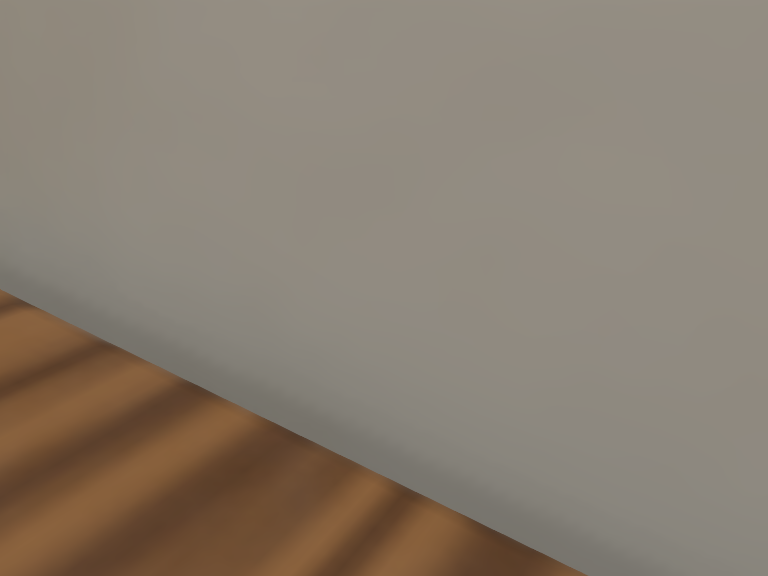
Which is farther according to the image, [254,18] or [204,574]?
[254,18]

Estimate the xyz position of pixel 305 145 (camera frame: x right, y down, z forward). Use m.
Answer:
(-0.030, -0.054, 0.256)

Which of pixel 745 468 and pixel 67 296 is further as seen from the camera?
pixel 67 296

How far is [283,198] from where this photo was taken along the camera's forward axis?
0.269 m

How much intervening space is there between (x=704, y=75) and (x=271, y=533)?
170 mm

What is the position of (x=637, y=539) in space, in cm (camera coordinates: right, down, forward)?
(8.9, 8.8, 23.9)

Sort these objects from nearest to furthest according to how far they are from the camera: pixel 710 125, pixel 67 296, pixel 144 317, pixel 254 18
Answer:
1. pixel 710 125
2. pixel 254 18
3. pixel 144 317
4. pixel 67 296

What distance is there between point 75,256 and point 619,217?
26.7 centimetres

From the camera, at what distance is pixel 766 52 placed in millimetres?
177

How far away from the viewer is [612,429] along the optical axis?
0.757 ft

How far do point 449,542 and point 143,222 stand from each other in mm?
206

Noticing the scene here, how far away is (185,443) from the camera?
209mm

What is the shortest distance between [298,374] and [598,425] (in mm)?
127

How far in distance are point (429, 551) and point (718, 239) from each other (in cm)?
12.0

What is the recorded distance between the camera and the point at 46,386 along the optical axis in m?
0.225

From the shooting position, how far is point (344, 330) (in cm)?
27.5

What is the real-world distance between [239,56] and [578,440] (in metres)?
0.188

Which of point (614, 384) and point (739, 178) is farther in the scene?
point (614, 384)

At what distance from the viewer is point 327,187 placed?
257mm

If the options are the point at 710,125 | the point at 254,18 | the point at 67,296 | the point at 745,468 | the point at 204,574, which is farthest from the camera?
the point at 67,296

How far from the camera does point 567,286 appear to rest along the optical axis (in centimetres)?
22.3

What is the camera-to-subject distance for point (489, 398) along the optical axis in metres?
0.251

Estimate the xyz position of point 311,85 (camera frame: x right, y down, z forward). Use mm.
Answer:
(-26, -73, 247)
